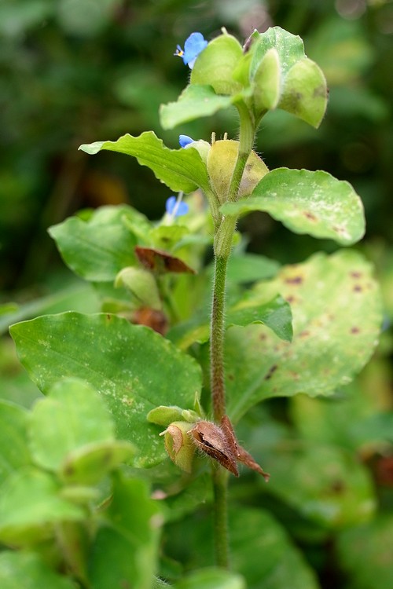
Sanity check: how long is the seed pod at (223, 445) really? Report lengths in m. A rough figure will do. -> roughly 0.02 m
How far should the jaws open to grab the leaf with brown spot at (312, 320)? Report lengths in m. A rough figure will do. -> roughly 0.03 m
